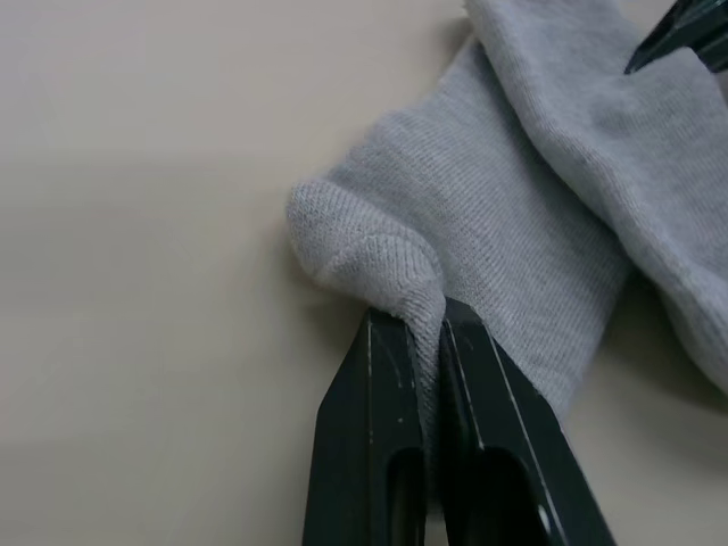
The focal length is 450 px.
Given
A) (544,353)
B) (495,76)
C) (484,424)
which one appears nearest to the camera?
(484,424)

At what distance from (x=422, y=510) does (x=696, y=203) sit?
10.2cm

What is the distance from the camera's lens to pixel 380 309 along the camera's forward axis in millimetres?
78

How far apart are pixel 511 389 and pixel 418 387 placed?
0.014 m

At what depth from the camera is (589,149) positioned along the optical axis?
0.105 metres

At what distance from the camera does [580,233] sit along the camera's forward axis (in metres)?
0.107

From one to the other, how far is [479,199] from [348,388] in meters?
0.060

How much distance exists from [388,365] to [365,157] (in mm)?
57

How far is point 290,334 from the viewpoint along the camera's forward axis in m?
0.098

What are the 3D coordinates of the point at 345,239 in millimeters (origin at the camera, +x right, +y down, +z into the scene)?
(-4, -6, 87)

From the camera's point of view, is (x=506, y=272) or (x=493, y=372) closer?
(x=493, y=372)

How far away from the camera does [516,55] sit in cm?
12.2

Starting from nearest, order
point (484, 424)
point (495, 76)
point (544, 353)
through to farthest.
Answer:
point (484, 424)
point (544, 353)
point (495, 76)

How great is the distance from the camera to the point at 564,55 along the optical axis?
0.133 meters

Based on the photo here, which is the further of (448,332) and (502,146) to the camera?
(502,146)

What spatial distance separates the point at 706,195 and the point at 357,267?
94 millimetres

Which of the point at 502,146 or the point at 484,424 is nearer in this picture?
the point at 484,424

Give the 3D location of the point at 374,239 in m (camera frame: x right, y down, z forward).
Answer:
(0.002, -0.006, 0.083)

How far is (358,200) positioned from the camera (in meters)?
0.099

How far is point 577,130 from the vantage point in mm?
112

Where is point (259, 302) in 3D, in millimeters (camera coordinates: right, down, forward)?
(-23, 7, 101)

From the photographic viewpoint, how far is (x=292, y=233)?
0.307 feet
